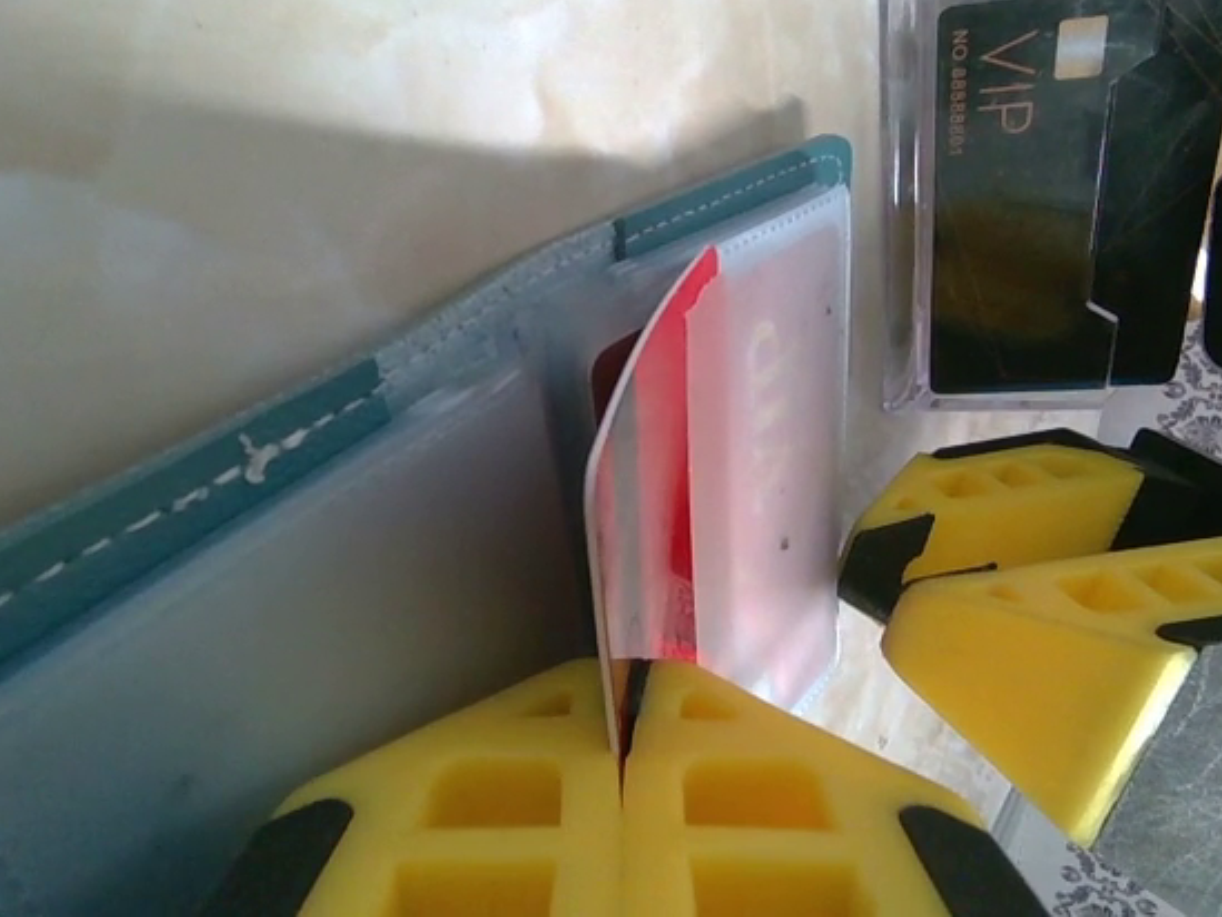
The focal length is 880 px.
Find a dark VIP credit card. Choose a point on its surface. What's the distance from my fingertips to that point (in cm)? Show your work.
Where the fingertips would meet: at (624, 710), depth ≈ 9.4 cm
Dark VIP credit card: at (1080, 105), depth ≈ 17.0 cm
Forward = object depth - fingertip depth = 17.0 - 9.4 = 7.6 cm
Right of the fingertips ≈ 9.0 cm
Down from the fingertips ≈ -9.0 cm
Total distance = √(forward² + right² + down²) = √(7.6² + 9.0² + (-9.0)²) = 14.8 cm
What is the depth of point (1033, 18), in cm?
16.4
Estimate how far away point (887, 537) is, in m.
0.16
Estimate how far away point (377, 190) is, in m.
0.08
